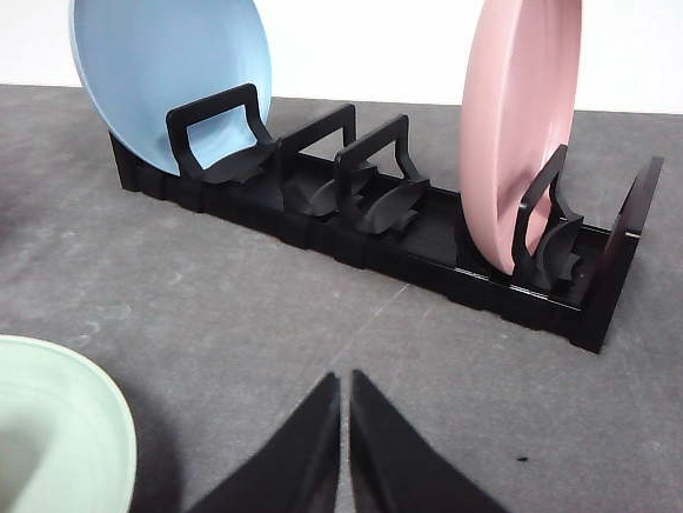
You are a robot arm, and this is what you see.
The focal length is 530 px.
Input: Depth estimate for point <484, 111>, please.
Output: The range from the camera to point <484, 111> is 24.6 centimetres.
Input: Depth estimate for point <11, 97>, please.
Output: The range from the camera to point <11, 97> is 69.5 centimetres.
Input: Depth estimate for point <334, 451>, please.
Output: The range from the camera to point <334, 451> is 9.8 centimetres.
Input: Depth estimate for point <468, 197>, please.
Output: The range from the camera to point <468, 197> is 27.5 centimetres.
Input: Depth estimate for point <163, 159>, please.
Output: The range from the camera to point <163, 159> is 43.4 centimetres.
Input: Depth estimate for point <352, 260>, please.
Output: The range from the camera to point <352, 260> is 37.5 centimetres.
